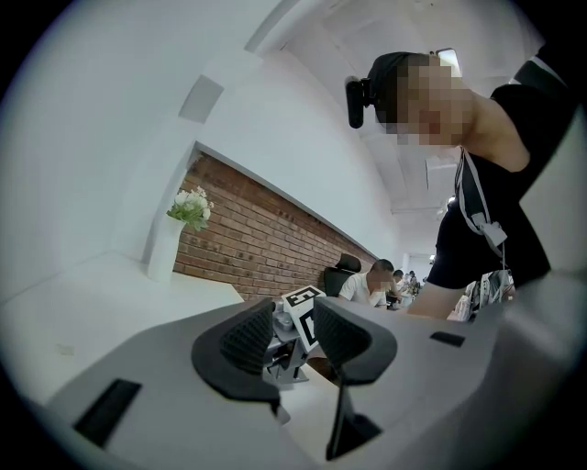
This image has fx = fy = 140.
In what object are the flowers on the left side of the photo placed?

In a white vase.

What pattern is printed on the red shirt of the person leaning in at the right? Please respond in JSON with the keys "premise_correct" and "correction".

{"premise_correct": false, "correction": "The shirt of the person at the right is black, not red."}

Find the difference in distance from the camera, the spot at (215, 186) versus the vase located at (170, 243). Round it.

~0.34 m

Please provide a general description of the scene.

The photo is a wide-angle view from a gripper, whose dark jaws appear at the bottom centre, in an indoor room with white walls and a section of brick wall. A person wearing head-mounted equipment leans in from the right, while other people are visible further back. A black-and-white square marker is seen just beyond the jaws.

